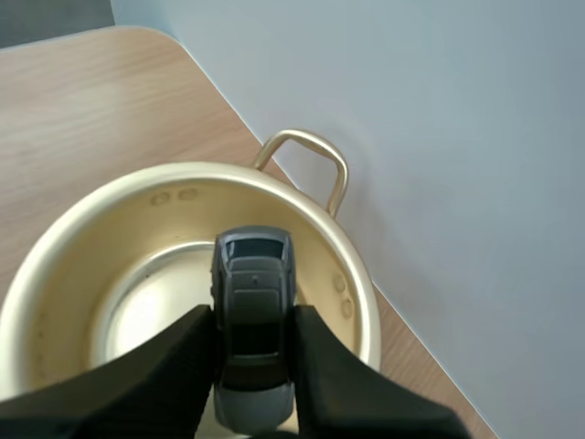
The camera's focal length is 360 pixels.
**Does the gap between the lens and point x=508, y=394 exceed 10 cm? True or false?**
true

**Is point x=342, y=393 at less than 3 cm from the camera? True or false?**
false

**Along the camera's depth axis, how much farther is point x=541, y=284 than point x=186, y=401? (Unit: centimetres)**
Point x=541, y=284 is farther by 7.2 cm.

**Say the depth of the car seen at x=254, y=315. (Unit: centimetres)**
Roughly 10.7 cm.

**how about point x=401, y=231, is it farther than 9 cm from the camera
True or false?**
true

